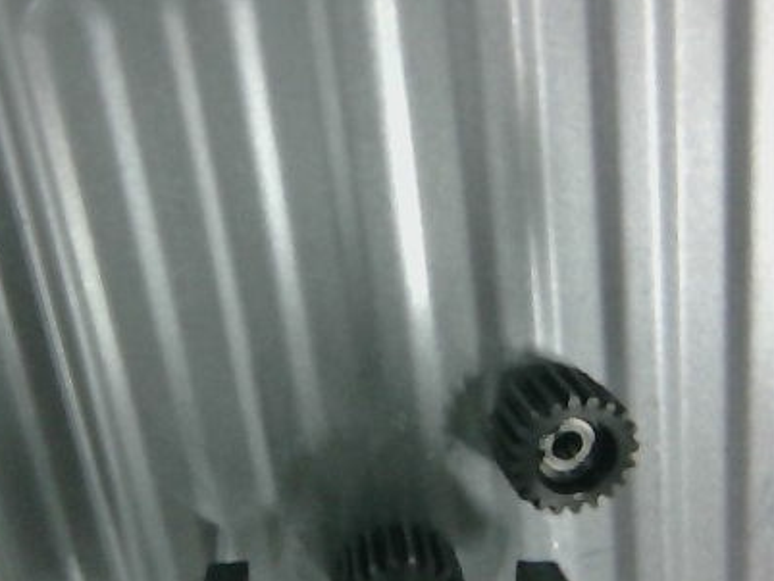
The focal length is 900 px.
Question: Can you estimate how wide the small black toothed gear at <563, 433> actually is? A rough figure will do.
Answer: 2 cm

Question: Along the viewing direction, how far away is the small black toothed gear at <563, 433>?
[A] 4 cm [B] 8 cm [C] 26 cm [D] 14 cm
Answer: [D] 14 cm

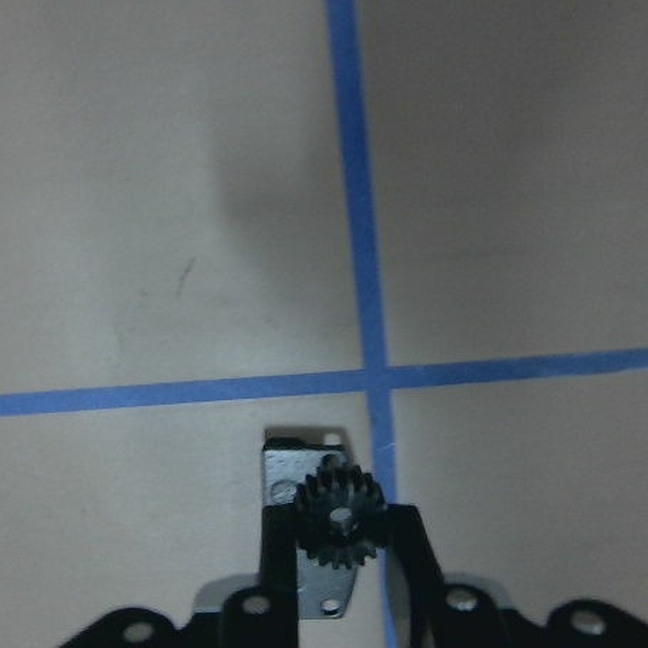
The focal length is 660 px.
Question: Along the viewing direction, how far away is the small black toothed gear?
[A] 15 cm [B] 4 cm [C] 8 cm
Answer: [A] 15 cm

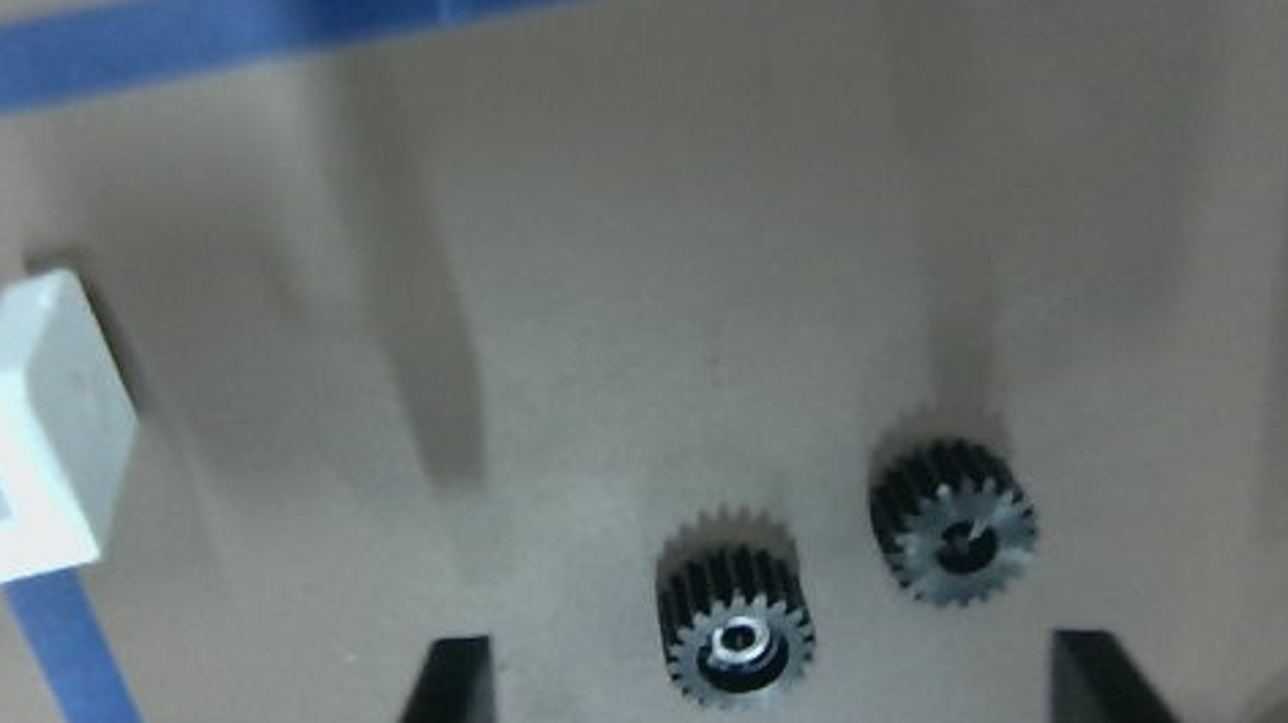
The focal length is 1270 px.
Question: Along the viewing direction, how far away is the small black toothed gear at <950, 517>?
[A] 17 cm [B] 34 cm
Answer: [A] 17 cm

